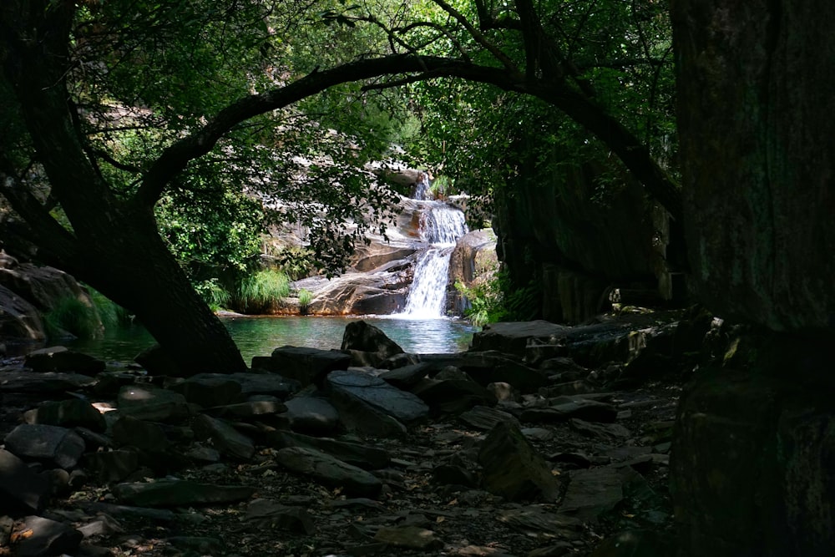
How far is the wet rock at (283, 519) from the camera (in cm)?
370.7
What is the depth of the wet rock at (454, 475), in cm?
461.3
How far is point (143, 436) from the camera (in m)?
4.535
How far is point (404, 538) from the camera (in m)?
3.496
